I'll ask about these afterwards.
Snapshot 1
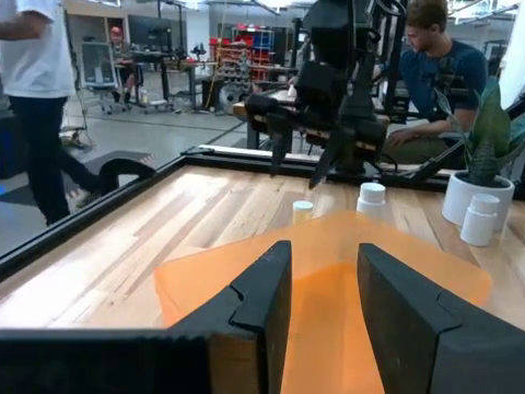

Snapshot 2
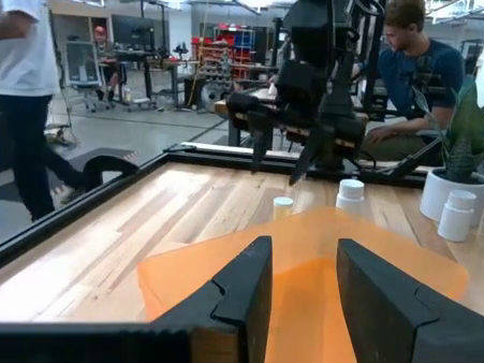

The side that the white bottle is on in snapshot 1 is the right.
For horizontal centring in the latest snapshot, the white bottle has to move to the left.
